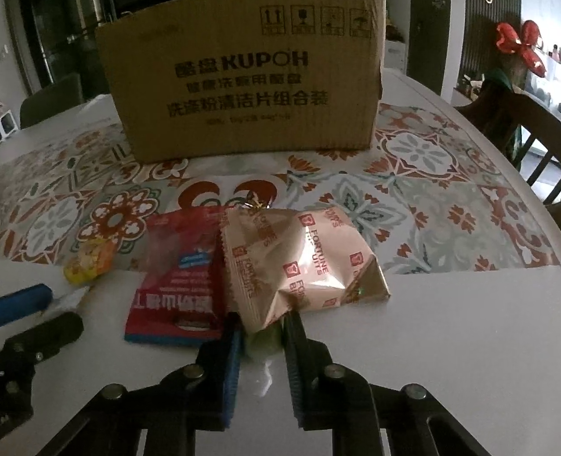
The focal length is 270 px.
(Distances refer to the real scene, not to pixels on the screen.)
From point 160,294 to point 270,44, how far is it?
18.0cm

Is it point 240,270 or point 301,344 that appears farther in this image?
point 240,270

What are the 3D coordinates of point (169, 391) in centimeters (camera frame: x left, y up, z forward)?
(3.2, -4.7, 6.3)

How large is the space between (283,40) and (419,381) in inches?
8.85

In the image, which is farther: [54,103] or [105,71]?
[54,103]

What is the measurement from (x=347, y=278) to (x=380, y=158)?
153 millimetres

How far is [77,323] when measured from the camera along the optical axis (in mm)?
115

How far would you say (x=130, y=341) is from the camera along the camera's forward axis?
11.8 centimetres

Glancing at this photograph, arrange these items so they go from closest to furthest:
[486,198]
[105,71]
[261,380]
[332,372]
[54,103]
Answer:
[332,372] → [261,380] → [105,71] → [486,198] → [54,103]

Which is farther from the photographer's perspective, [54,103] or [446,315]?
[54,103]

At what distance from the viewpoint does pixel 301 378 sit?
74 millimetres

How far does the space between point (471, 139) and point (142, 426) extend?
0.400 m

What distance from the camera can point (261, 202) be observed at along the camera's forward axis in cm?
19.1

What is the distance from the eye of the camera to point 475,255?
15.0 centimetres

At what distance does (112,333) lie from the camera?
12.1 cm

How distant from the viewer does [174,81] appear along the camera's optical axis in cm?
18.1

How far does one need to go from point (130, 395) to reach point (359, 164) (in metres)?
0.224

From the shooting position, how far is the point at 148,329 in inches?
4.65

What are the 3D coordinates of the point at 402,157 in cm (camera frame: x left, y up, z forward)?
(-11.6, 6.8, 23.3)

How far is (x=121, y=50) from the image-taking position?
0.153 m

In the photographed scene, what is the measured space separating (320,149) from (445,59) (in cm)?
269.8

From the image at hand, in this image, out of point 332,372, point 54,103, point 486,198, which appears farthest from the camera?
point 54,103

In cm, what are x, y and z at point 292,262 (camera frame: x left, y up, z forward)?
(-0.5, -1.5, 11.3)
